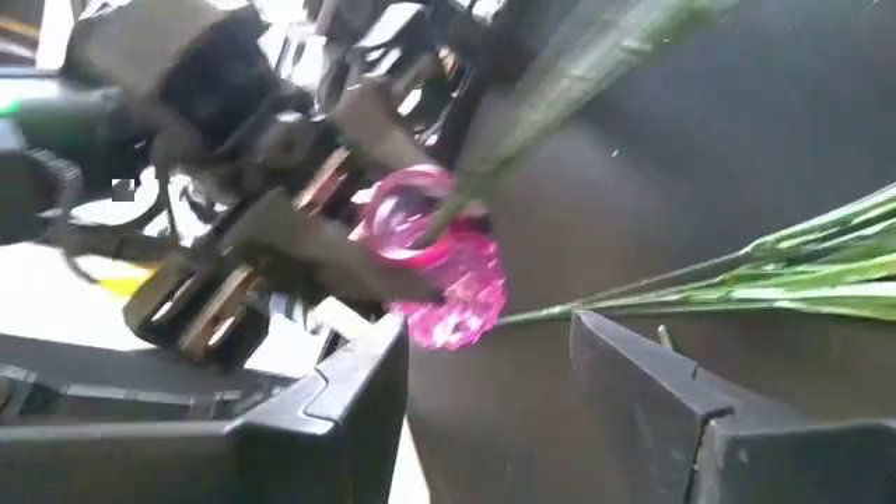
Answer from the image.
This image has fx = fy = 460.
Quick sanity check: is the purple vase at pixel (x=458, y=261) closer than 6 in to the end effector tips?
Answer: Yes
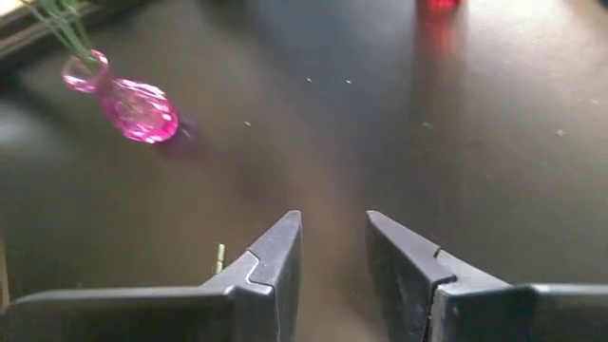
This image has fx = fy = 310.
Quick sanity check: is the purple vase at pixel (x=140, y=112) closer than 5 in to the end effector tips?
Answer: No
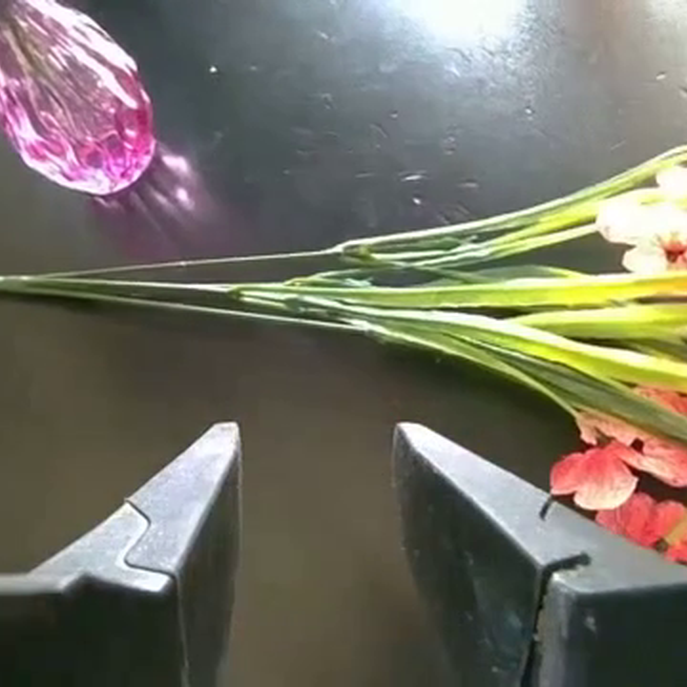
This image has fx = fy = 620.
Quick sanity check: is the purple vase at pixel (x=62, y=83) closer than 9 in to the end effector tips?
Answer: Yes
